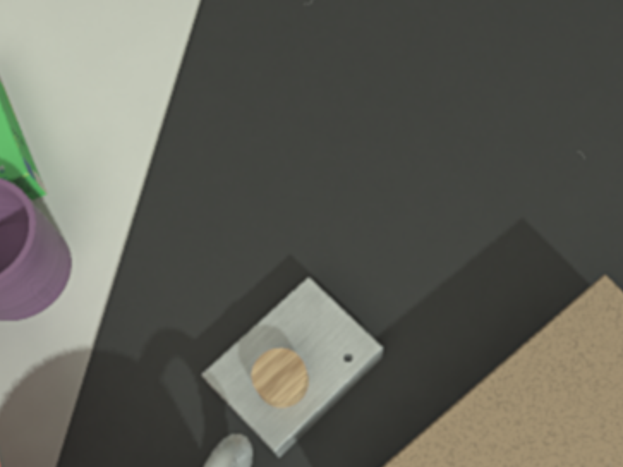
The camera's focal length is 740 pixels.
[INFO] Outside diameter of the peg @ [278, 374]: 2.5 cm
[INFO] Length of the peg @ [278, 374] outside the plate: 1.4 cm
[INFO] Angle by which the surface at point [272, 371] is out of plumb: 90 deg
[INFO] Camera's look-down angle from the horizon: 65 deg
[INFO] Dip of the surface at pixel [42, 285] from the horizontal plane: 89 deg
